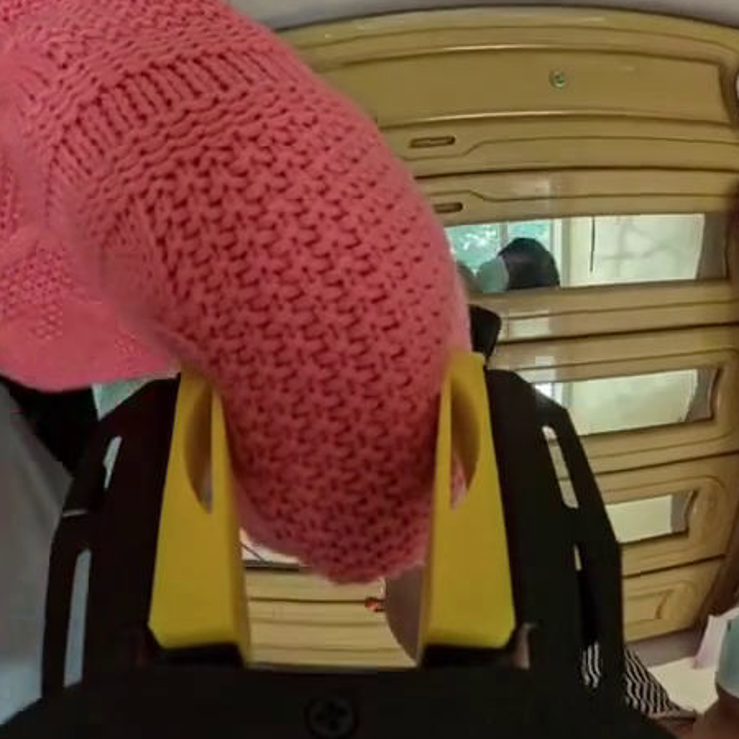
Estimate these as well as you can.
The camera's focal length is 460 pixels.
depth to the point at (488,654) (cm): 6.3
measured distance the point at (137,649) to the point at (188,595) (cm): 1.2
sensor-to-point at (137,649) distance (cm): 5.7
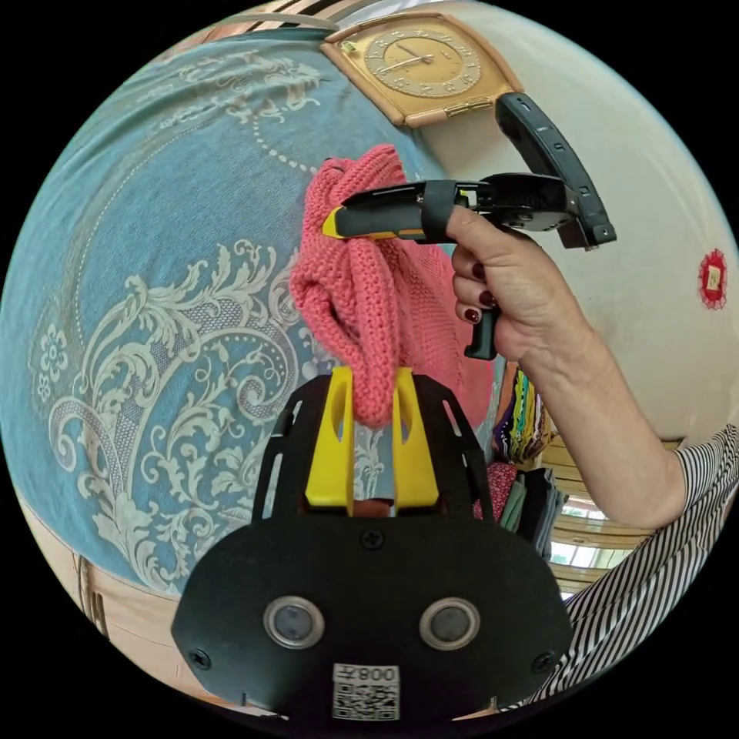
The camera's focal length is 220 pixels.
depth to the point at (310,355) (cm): 25.9
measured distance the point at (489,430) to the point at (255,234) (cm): 107.7
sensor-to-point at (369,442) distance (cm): 35.7
